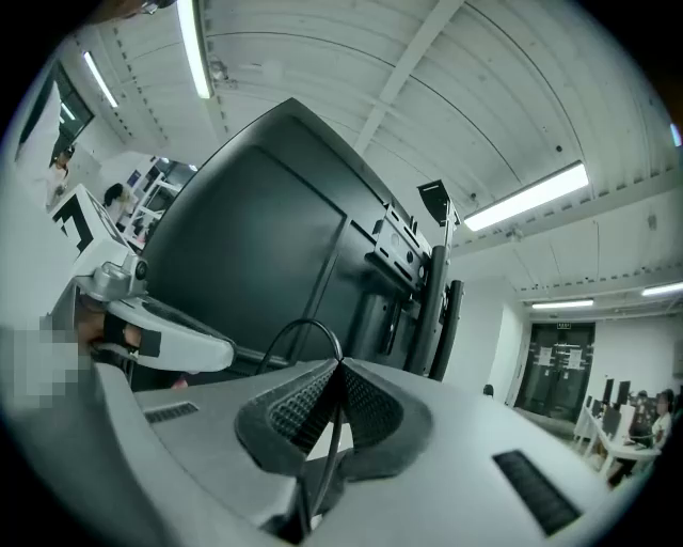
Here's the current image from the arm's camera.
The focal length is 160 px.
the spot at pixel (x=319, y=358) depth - 30.6 centimetres.
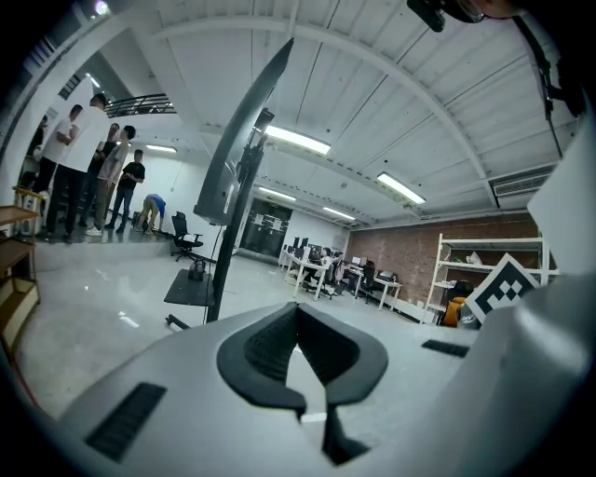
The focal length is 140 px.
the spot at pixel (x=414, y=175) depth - 213.3 centimetres.
